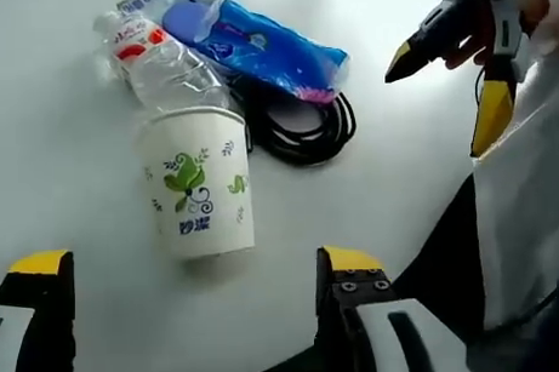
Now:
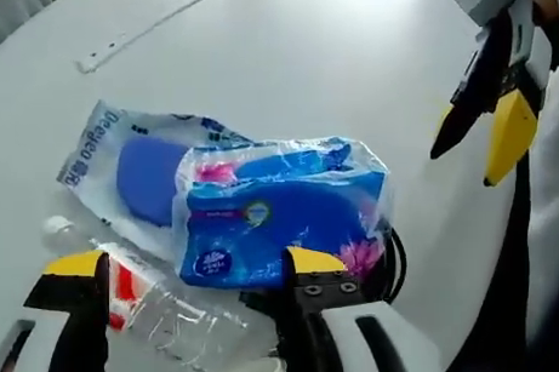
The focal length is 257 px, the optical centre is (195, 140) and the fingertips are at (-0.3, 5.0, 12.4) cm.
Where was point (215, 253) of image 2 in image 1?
[223, 45]
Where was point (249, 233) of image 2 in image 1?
[249, 47]
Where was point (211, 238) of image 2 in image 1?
[223, 40]
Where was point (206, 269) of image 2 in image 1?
[214, 49]
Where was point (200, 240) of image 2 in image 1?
[216, 38]
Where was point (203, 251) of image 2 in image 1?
[215, 41]
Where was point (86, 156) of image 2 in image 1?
[146, 0]
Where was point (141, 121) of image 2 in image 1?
out of view
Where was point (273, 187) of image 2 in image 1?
[272, 30]
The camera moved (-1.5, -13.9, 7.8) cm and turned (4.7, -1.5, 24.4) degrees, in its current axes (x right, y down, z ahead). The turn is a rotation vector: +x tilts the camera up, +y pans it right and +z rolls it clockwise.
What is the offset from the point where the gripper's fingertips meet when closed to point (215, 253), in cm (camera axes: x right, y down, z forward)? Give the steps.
Match in image 1: (223, 45)
Lens distortion: too large to triangulate
Depth ≈ 14.4 cm
Right of the camera ≈ 1.2 cm
Down from the camera ≈ 6.9 cm
Offset = (right, down, depth) - fingertips = (1.2, 6.9, 14.4) - (-0.3, 5.0, 12.4) = (1.5, 1.9, 2.0) cm
Between the fingers? no
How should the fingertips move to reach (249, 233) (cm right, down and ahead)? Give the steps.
Match in image 1: (249, 47)
Lens distortion: too large to triangulate
Depth ≈ 15.0 cm
Right of the camera ≈ 3.4 cm
Down from the camera ≈ 5.8 cm
Offset = (right, down, depth) - fingertips = (3.4, 5.8, 15.0) - (-0.3, 5.0, 12.4) = (3.7, 0.8, 2.6) cm
Between the fingers? no
